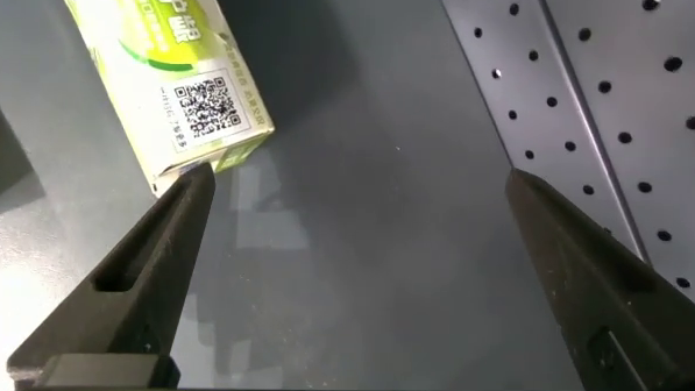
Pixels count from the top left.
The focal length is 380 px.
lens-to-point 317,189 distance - 0.197 m.
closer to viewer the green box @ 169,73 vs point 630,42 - The green box @ 169,73.
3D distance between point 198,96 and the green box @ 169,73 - 0.009 m.
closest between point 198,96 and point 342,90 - Point 198,96.
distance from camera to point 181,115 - 0.104 m.
